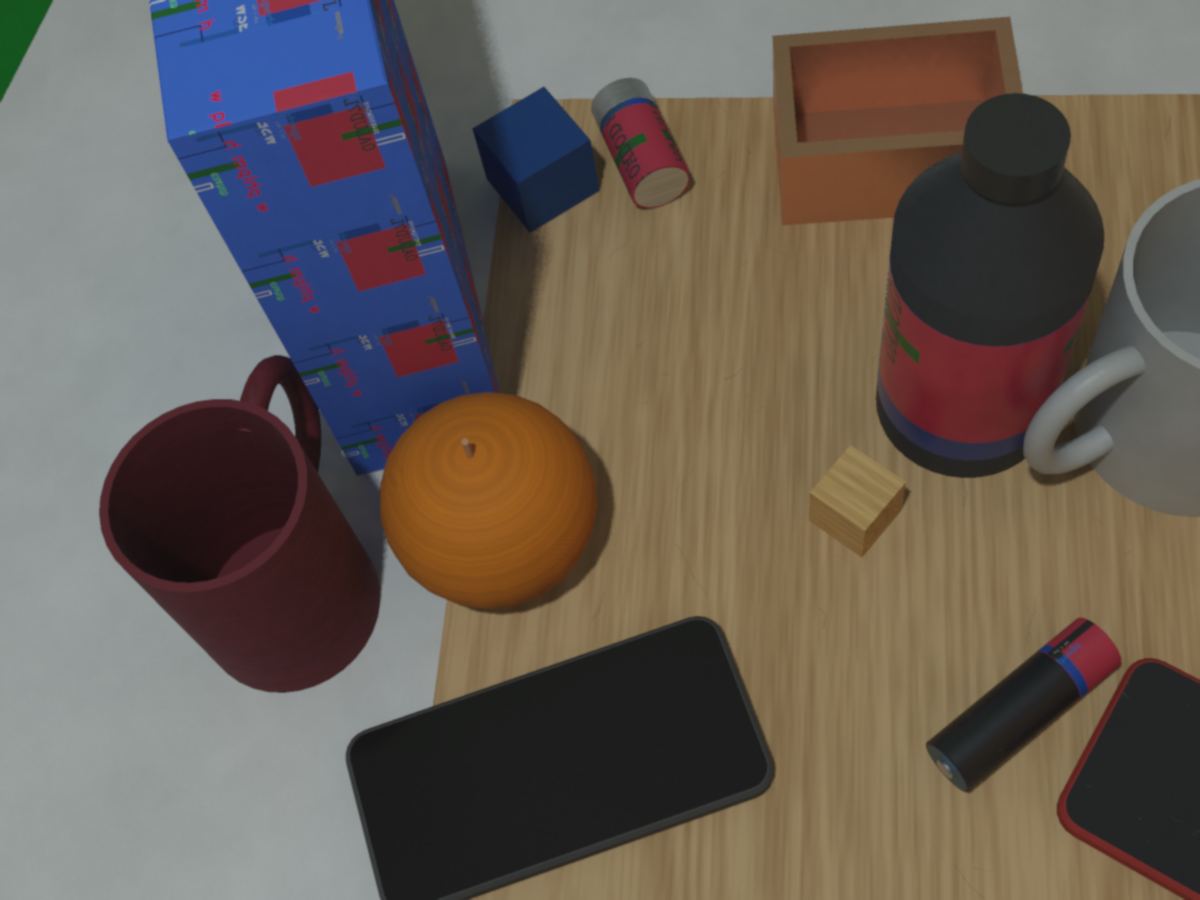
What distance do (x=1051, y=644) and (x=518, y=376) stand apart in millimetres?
227

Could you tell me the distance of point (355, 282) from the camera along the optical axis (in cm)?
49.7

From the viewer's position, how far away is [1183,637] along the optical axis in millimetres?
543

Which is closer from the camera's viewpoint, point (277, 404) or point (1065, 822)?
point (1065, 822)

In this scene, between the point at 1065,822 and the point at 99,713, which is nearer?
the point at 1065,822

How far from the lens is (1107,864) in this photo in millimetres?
511

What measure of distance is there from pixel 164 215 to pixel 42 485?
0.435ft

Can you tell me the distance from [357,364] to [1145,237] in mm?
269

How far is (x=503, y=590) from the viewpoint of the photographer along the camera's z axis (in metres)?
0.533

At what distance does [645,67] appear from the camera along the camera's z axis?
685mm

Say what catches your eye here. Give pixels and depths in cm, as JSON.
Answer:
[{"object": "phone", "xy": [557, 764], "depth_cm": 53.8}, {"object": "mug", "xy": [1147, 367], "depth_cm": 50.0}]

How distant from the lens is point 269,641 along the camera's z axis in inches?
20.71

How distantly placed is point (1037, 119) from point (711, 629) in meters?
0.209

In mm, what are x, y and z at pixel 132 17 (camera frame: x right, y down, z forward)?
(-219, -203, 732)

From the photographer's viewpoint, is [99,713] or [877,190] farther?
[877,190]

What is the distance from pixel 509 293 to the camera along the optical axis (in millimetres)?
638

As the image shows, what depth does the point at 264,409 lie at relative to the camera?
0.509 m

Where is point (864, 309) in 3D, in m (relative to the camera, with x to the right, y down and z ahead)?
(0.105, -0.056, 0.616)
